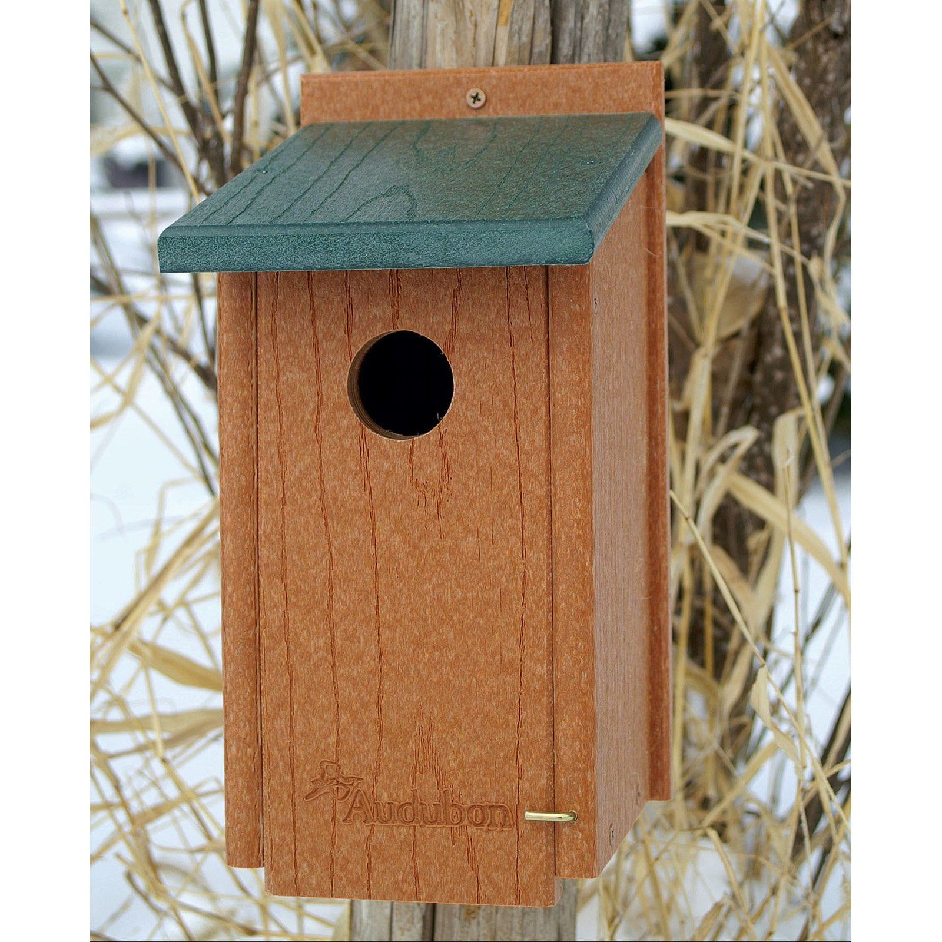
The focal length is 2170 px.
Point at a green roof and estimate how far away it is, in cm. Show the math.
Position in the image: (421, 196)
Opposite edges: (161, 234), (647, 162)
Size in pixels = √((647 - 161)² + (234 - 162)²) = 491 px
True size ≈ 16.3 cm
Depth = focal length × true size / size in pixels = 2170 × 16.3 / 491 = 72.0 cm
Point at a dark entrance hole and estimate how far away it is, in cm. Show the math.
Position in the image: (400, 384)
Opposite edges: (400, 331), (401, 437)
Size in pixels = √((401 - 400)² + (437 - 331)²) = 106 px
True size ≈ 4.2 cm
Depth = focal length × true size / size in pixels = 2170 × 4.2 / 106 = 86.0 cm
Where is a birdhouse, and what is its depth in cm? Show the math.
Position in the image: (442, 481)
Opposite edges: (431, 899), (459, 75)
Size in pixels = √((459 - 431)² + (899 - 75)²) = 824 px
True size ≈ 28.3 cm
Depth = focal length × true size / size in pixels = 2170 × 28.3 / 824 = 74.5 cm
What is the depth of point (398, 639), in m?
0.75
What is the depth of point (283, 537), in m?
0.75
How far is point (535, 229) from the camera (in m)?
0.69
